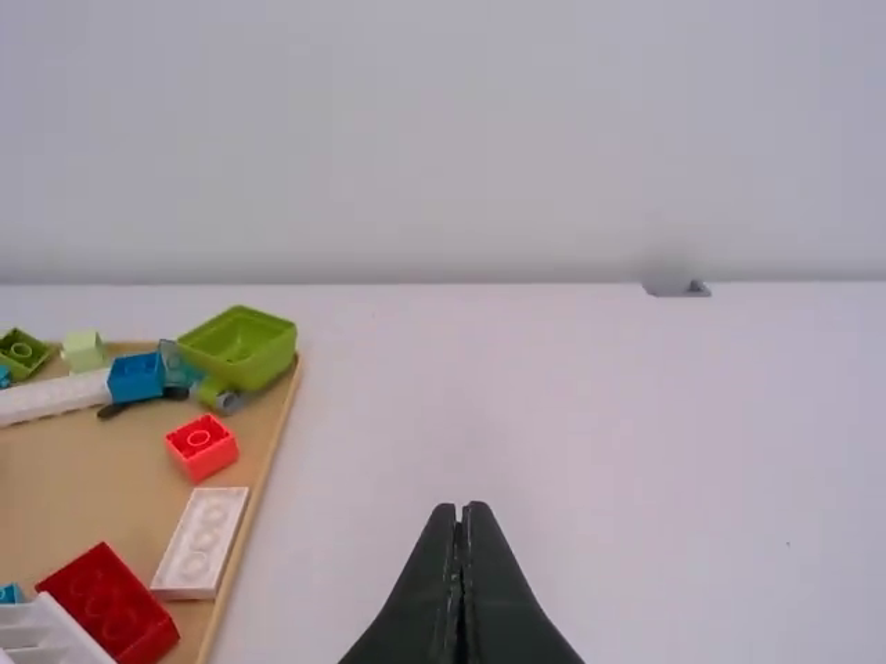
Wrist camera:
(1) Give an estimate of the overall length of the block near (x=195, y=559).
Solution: I'd say 0.063 meters.
